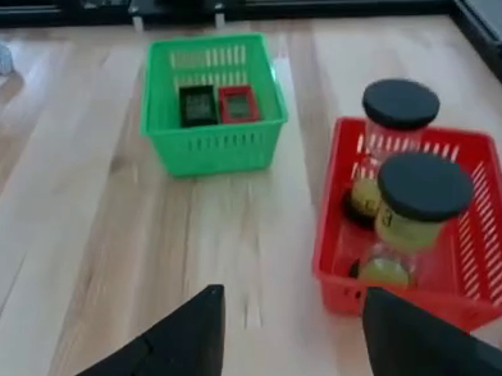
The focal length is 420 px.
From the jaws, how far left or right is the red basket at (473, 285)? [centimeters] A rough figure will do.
13 right
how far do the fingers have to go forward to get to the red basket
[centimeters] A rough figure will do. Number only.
14
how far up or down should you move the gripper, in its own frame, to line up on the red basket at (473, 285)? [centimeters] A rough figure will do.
7 down
